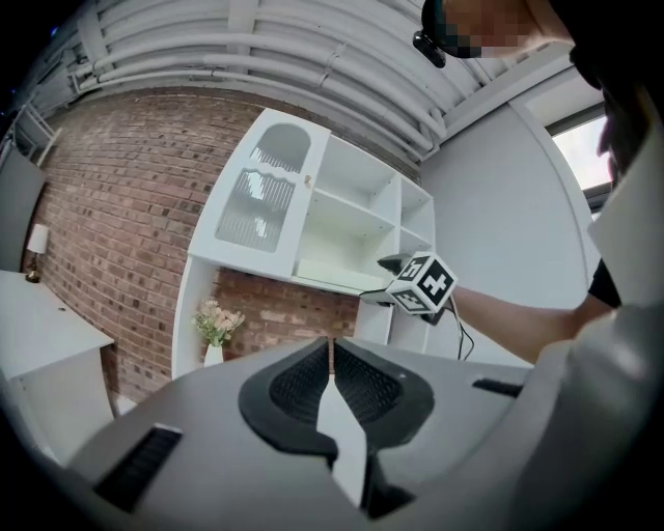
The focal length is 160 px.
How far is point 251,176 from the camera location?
428 millimetres

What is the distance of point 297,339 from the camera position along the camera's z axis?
729 mm

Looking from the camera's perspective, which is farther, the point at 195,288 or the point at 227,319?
the point at 227,319

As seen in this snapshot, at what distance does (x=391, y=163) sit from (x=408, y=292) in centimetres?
144.8

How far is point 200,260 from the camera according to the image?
409 millimetres

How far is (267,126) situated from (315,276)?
602 millimetres

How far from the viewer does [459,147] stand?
1.002m

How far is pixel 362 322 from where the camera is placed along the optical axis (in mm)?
725

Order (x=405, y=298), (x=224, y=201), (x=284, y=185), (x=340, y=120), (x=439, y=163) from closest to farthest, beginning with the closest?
1. (x=405, y=298)
2. (x=224, y=201)
3. (x=284, y=185)
4. (x=340, y=120)
5. (x=439, y=163)

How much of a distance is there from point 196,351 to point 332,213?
786mm

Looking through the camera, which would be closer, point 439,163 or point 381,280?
point 381,280

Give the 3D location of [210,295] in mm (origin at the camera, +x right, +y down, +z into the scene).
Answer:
(-512, 136, 557)

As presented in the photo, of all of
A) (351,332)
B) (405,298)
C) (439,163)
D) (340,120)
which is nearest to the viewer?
(405,298)

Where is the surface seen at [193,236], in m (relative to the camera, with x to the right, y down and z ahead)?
(-0.380, -0.072, 0.346)

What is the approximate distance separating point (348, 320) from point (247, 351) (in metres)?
0.544

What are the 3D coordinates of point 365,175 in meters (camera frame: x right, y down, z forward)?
(0.190, -0.486, 0.793)

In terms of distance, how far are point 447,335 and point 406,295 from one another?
3.260 feet

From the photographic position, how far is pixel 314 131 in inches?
21.17

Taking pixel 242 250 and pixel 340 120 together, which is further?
pixel 340 120

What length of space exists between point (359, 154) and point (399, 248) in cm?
56.4

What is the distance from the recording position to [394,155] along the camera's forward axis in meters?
1.281

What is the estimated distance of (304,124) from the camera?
525 mm

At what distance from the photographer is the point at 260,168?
0.437 m
